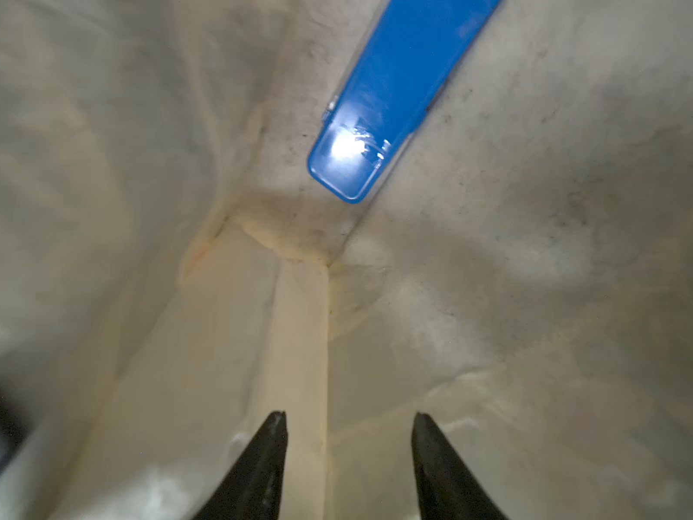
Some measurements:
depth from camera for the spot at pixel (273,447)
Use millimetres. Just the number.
78
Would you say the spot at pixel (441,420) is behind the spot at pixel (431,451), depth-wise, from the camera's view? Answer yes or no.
Yes.
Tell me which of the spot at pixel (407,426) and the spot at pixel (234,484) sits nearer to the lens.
spot at pixel (234,484)
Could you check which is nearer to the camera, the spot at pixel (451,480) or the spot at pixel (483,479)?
spot at pixel (451,480)
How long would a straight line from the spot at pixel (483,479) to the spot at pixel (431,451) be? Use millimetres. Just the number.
58
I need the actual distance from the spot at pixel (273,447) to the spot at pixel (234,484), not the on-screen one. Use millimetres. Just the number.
14
